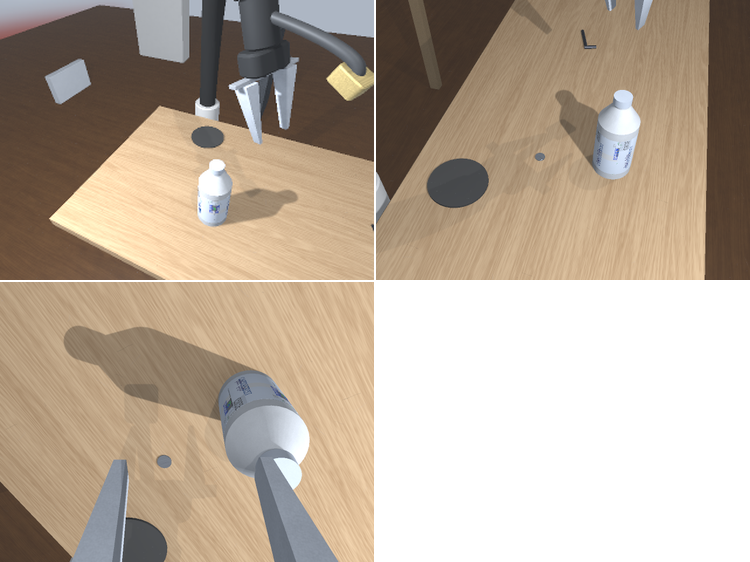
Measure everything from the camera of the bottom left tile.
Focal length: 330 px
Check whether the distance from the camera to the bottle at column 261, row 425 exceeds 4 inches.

Yes.

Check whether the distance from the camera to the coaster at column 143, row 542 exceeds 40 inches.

No.

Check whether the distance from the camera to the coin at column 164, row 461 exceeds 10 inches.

Yes.

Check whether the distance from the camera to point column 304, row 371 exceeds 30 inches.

No.

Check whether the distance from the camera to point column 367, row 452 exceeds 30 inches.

No.

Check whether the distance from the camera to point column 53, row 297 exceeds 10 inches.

Yes.

